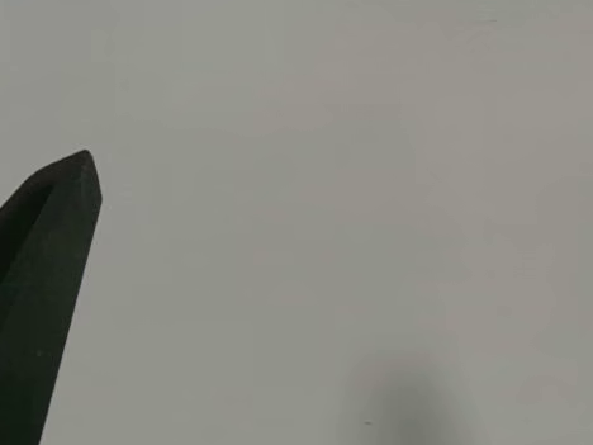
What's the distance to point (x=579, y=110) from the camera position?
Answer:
26.6 cm.
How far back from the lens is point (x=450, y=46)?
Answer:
29.5 cm.
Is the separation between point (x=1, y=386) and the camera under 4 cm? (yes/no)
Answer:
No.
